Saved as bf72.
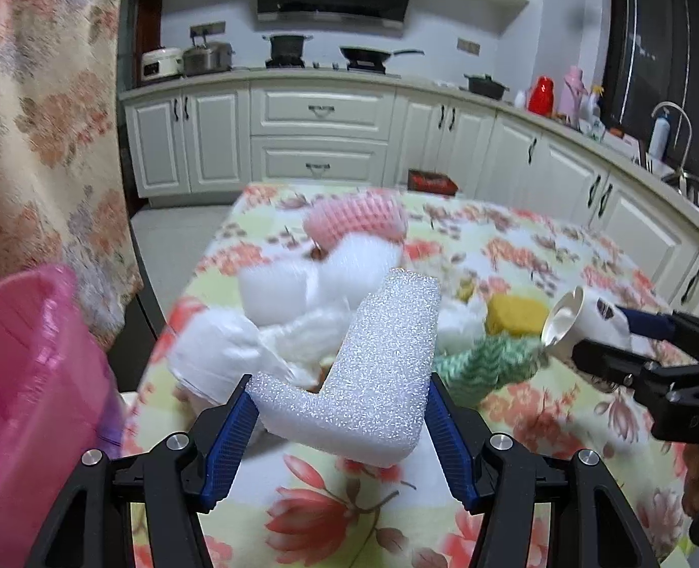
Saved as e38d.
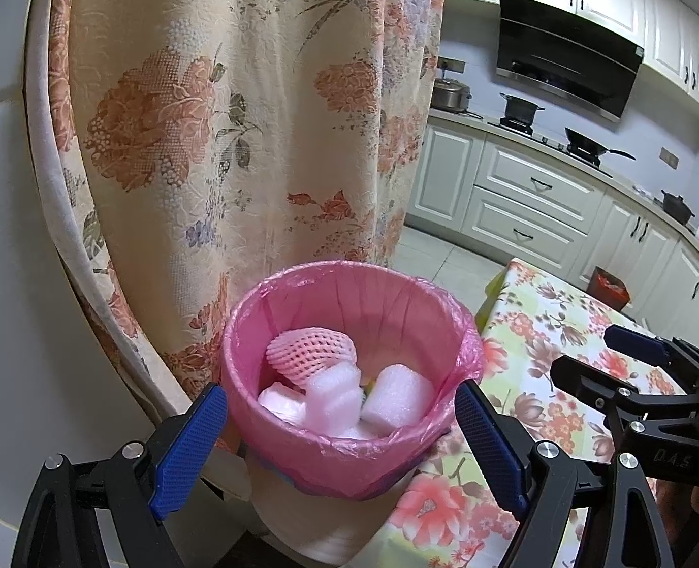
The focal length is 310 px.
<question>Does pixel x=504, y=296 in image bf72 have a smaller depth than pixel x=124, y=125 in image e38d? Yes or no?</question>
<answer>no</answer>
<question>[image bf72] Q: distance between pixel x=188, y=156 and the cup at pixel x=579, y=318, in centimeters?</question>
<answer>approx. 183.9 cm</answer>
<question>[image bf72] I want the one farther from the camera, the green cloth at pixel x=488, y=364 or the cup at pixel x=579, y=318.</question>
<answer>the green cloth</answer>
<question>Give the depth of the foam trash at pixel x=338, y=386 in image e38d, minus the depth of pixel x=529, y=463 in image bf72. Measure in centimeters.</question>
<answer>23.3 cm</answer>
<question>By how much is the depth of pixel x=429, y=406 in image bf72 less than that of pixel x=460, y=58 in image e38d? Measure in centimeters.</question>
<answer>157.0 cm</answer>
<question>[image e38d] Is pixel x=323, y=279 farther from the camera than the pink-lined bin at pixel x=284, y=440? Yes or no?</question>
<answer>yes</answer>
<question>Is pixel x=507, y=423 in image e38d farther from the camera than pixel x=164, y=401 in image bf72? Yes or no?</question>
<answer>no</answer>
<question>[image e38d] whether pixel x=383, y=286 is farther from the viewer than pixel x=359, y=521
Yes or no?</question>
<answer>yes</answer>
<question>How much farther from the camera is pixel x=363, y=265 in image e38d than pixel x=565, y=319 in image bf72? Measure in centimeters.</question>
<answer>21.4 cm</answer>
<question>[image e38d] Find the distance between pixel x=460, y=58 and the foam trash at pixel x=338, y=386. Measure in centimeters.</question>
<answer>approx. 232.1 cm</answer>
